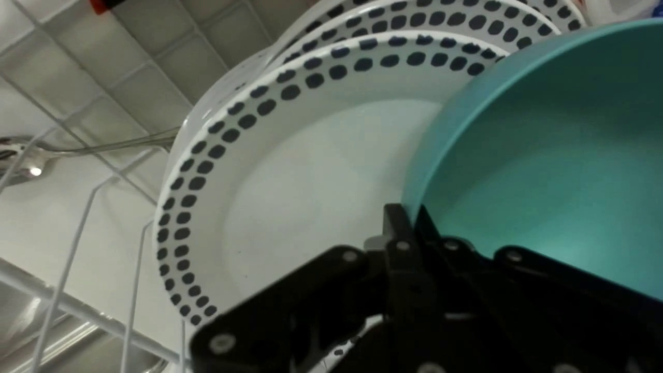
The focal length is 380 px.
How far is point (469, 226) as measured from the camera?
214 millimetres

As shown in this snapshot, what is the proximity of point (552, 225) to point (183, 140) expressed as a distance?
22.1 centimetres

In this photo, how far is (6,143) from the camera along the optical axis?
0.226m

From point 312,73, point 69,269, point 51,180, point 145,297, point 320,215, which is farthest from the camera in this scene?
point 145,297

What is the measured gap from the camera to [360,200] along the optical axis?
22.0cm

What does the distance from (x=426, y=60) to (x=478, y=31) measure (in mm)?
42

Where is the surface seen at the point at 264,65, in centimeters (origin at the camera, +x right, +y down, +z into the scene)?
(-3.3, -5.7, 17.7)

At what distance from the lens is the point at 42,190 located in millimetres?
253

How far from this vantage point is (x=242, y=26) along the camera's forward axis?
0.777ft

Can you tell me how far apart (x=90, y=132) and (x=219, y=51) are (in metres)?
0.097

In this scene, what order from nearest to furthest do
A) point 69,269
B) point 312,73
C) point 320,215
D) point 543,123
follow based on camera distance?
1. point 312,73
2. point 543,123
3. point 320,215
4. point 69,269

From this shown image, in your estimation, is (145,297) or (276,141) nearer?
(276,141)

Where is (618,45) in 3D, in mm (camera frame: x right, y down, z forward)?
(107, -54, 144)

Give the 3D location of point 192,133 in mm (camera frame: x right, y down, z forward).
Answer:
(-83, -31, 221)

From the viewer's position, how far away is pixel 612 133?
18.4 cm

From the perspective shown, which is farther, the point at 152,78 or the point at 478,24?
the point at 152,78

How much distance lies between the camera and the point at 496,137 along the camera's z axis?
0.608 feet

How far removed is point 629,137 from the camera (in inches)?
7.23

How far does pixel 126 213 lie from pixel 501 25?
27.4 centimetres

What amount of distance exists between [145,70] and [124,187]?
87mm

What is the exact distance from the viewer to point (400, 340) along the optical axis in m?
0.077

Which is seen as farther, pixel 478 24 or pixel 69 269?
pixel 69 269

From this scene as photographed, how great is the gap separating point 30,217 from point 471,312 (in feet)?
0.957
